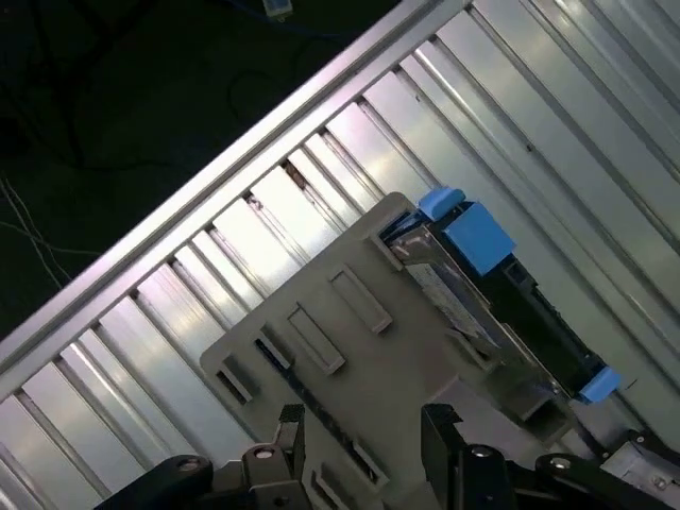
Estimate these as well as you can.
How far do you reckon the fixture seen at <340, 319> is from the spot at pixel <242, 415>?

The distance from the fixture seen at <340, 319> to the spot at pixel <242, 415> is 10.6 cm.

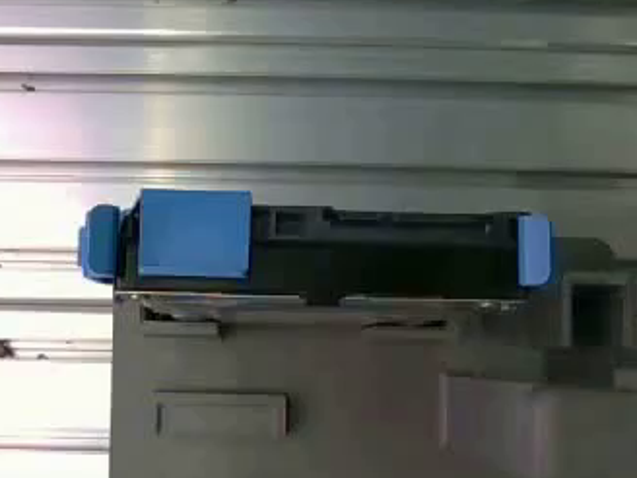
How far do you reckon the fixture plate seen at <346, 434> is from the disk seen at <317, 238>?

The distance from the fixture plate seen at <346, 434> to the disk seen at <317, 238> is 16.0 cm.

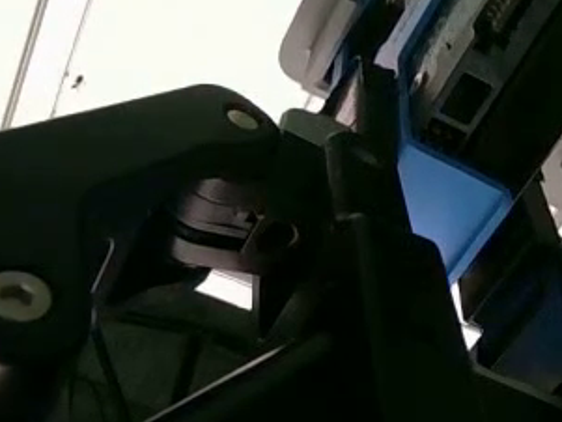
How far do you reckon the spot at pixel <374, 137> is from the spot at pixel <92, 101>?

The distance from the spot at pixel <374, 137> to the spot at pixel <92, 101> is 19.8 cm.

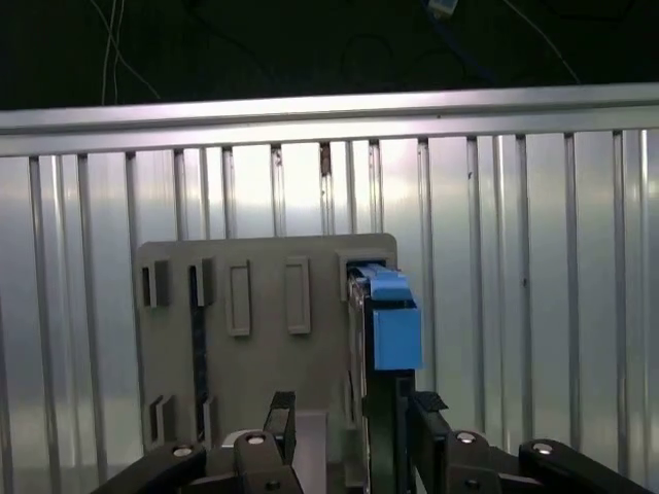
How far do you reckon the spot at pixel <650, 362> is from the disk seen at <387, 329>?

The distance from the spot at pixel <650, 362> to the disk seen at <387, 329> is 29.2 cm.

